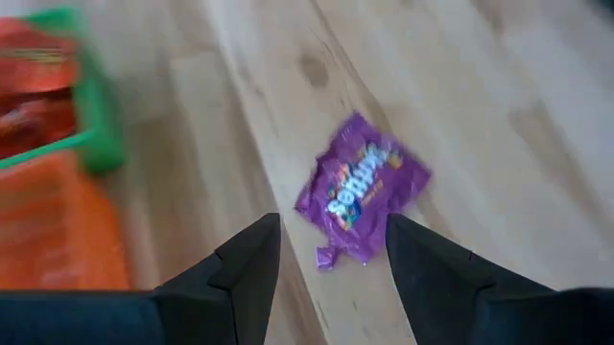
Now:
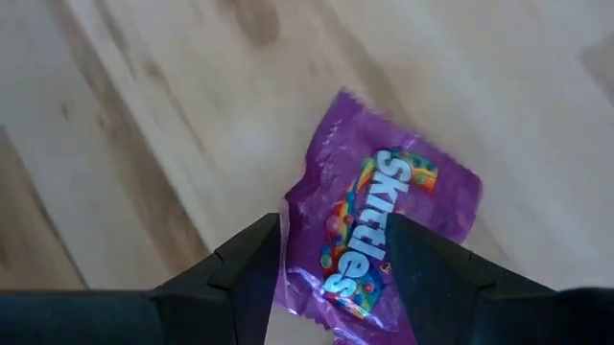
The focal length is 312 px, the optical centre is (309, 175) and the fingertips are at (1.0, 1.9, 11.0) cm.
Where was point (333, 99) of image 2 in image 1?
[350, 114]
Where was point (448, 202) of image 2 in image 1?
[407, 176]
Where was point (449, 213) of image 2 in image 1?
[405, 181]
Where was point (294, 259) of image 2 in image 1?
[315, 191]
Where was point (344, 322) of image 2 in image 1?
[337, 232]
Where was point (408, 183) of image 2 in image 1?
[382, 161]
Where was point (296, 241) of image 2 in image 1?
[318, 183]
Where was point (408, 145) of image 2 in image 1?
[388, 144]
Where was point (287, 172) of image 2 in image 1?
[320, 150]
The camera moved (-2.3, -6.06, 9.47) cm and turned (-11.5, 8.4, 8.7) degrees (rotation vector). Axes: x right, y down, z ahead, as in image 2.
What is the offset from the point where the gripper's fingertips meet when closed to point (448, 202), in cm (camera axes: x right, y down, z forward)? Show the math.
In image 1: (407, 176)
Lens distortion: small
Corrected for the turn = (407, 176) rotated by (11.5, -8.4, -8.7) degrees = (355, 102)
Shift in y = 102 - 202 = -100 px
Pixels from centre = 102 - 175 = -73 px
Depth = (focal length * move down - pixels from centre * move ahead) / shift = (312 * (-6.06) - (-73) * 9.47) / (-100) = (-1890.72 - (-691.31)) / (-100) = -1199.41 / (-100) = 12.0 cm
Right of the camera = (x - centre x) * depth / focal length = (448 - 309) * 12.0 / 312 = 5.3 cm
Down from the camera = (y - centre y) * depth / focal length = (202 - 175) * 12.0 / 312 = 1.0 cm
Offset = (right, down, depth) - fingertips = (5.3, 1.0, 12.0) - (1.0, 1.9, 11.0) = (4.3, -0.9, 1.0) cm
Is that point where the fingertips would close? maybe
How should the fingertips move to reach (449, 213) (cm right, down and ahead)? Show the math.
In image 1: (405, 181)
Lens distortion: small
Corrected for the turn = (405, 181) rotated by (11.5, -8.4, -8.7) degrees = (353, 108)
Shift in y = 108 - 213 = -105 px
Pixels from centre = 108 - 175 = -67 px
Depth = (focal length * move down - pixels from centre * move ahead) / shift = (312 * (-6.06) - (-67) * 9.47) / (-105) = (-1890.72 - (-634.49)) / (-105) = -1256.23 / (-105) = 12.0 cm
Right of the camera = (x - centre x) * depth / focal length = (449 - 309) * 12.0 / 312 = 5.4 cm
Down from the camera = (y - centre y) * depth / focal length = (213 - 175) * 12.0 / 312 = 1.5 cm
Offset = (right, down, depth) - fingertips = (5.4, 1.5, 12.0) - (1.0, 1.9, 11.0) = (4.4, -0.4, 1.0) cm
Is that point where the fingertips would close? maybe
